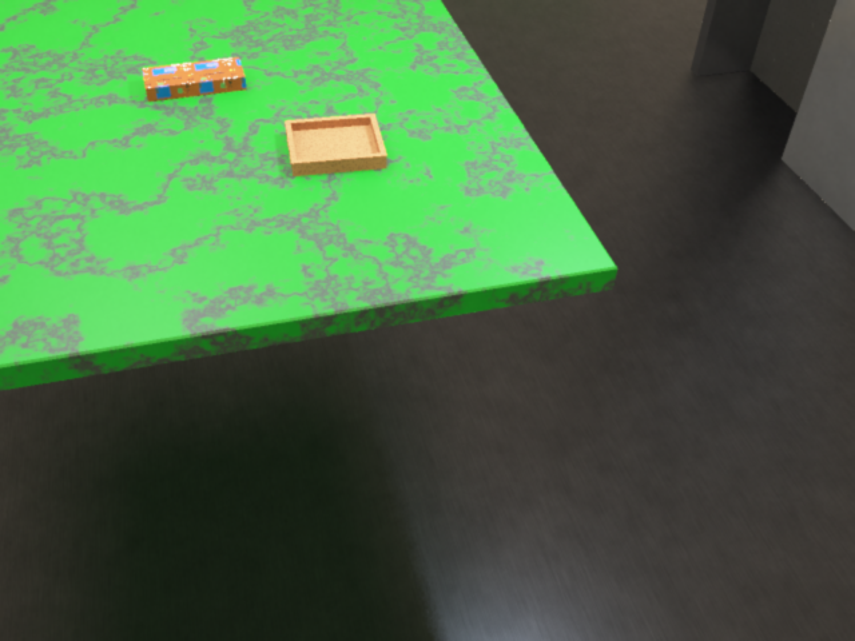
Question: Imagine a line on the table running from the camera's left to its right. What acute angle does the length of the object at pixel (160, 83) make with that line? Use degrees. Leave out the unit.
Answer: 17

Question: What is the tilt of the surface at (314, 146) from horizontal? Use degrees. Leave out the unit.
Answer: 0

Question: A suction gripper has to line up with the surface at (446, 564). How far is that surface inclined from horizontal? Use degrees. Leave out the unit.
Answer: 0

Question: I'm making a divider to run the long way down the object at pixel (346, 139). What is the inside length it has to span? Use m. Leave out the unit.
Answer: 0.09

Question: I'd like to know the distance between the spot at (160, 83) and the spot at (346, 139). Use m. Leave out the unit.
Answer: 0.24

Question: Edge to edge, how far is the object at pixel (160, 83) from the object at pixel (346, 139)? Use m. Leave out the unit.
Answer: 0.11

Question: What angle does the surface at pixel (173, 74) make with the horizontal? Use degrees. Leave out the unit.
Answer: 0

